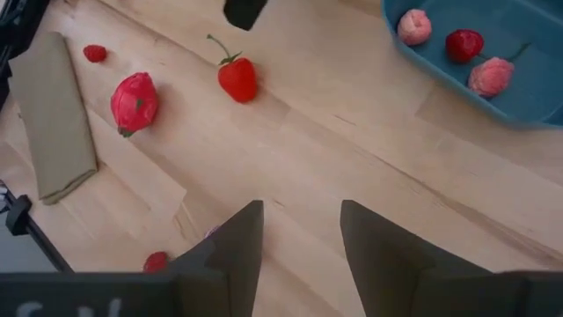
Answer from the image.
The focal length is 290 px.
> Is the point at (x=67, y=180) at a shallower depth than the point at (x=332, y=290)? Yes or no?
No
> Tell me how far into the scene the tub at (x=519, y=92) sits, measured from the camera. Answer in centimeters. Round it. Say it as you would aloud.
Twenty-one centimetres
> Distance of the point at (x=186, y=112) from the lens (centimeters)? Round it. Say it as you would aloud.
Thirty-four centimetres
